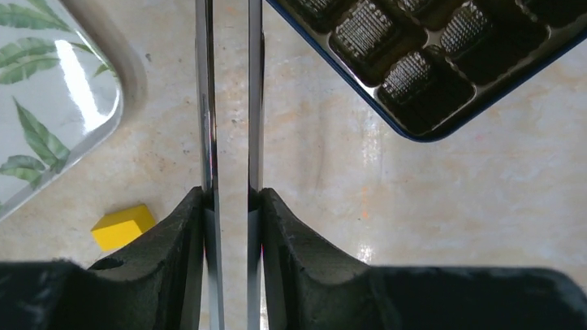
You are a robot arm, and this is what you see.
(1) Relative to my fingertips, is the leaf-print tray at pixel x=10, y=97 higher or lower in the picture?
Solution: higher
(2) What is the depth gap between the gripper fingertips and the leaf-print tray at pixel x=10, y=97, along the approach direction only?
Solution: 14.4 cm
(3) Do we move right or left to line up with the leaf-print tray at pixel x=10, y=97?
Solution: left
